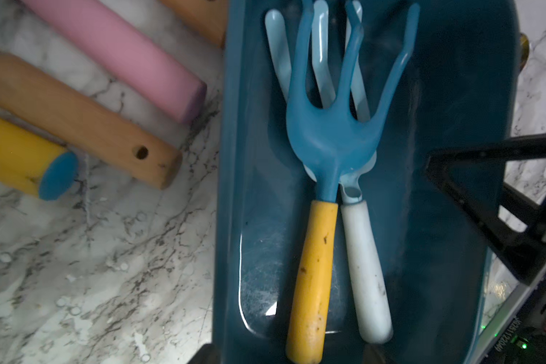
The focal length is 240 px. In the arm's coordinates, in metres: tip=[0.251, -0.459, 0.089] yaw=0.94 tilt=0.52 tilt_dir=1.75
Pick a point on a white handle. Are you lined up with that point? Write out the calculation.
White handle: pixel (364, 259)
Where the gripper would land: (249, 290)
Error right in the picture ≈ 0.073 m
Error up in the picture ≈ 0.017 m
Picture right, in the arm's axes = (cos(yaw), sin(yaw)) = (cos(0.94), sin(0.94)) = (0.590, 0.808)
Picture up, in the arm's axes = (-sin(yaw), cos(yaw)) = (-0.808, 0.590)
Move = error right · picture right + error up · picture up = 0.073 · (0.590, 0.808) + 0.017 · (-0.808, 0.590) = (0.029, 0.069) m
New position = tip + move = (0.251, -0.459) + (0.029, 0.069) = (0.280, -0.390) m
Length of the move = √(0.029² + 0.069²) = 0.075 m
Lined up (within 0.02 m)? 0.075 ≥ 0.02, so no
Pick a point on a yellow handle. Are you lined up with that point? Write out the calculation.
Yellow handle: pixel (312, 286)
Where the gripper would land: (249, 290)
Error right in the picture ≈ 0.034 m
Error up in the picture ≈ 0.005 m
Picture right, in the arm's axes = (cos(yaw), sin(yaw)) = (cos(0.94), sin(0.94)) = (0.590, 0.808)
Picture up, in the arm's axes = (-sin(yaw), cos(yaw)) = (-0.808, 0.590)
Move = error right · picture right + error up · picture up = 0.034 · (0.590, 0.808) + 0.005 · (-0.808, 0.590) = (0.016, 0.030) m
New position = tip + move = (0.251, -0.459) + (0.016, 0.030) = (0.267, -0.429) m
Length of the move = √(0.016² + 0.030²) = 0.034 m
Lined up (within 0.02 m)? 0.034 ≥ 0.02, so no
